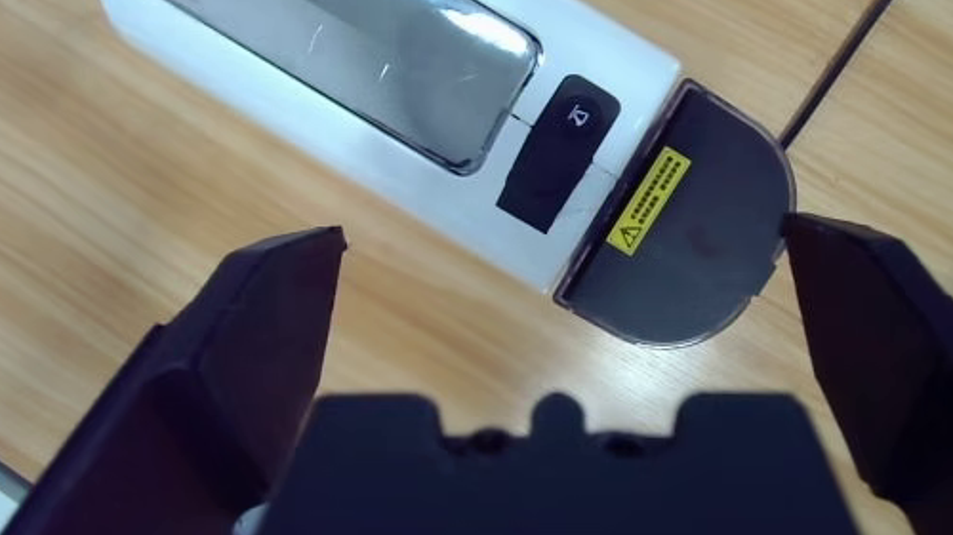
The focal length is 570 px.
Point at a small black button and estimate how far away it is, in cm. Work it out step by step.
Pixel: (580, 115)
Endpoints: (518, 216), (597, 86)
Size in the image = √((597 − 518)² + (216 − 86)²) = 152 px
Actual size ≈ 4.7 cm
Depth = focal length × actual size / size in the image = 570 × 4.7 / 152 = 17.6 cm
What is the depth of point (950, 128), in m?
0.378
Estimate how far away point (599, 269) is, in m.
0.232
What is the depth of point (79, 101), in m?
0.414
